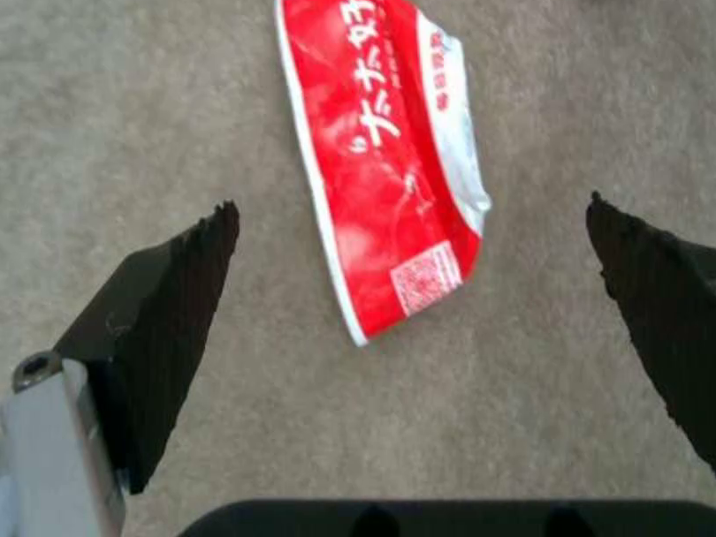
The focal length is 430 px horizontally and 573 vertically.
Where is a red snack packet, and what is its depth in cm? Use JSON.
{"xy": [380, 159], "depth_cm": 23.9}
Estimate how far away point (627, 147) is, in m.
0.31
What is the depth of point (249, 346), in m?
0.24
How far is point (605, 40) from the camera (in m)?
0.31
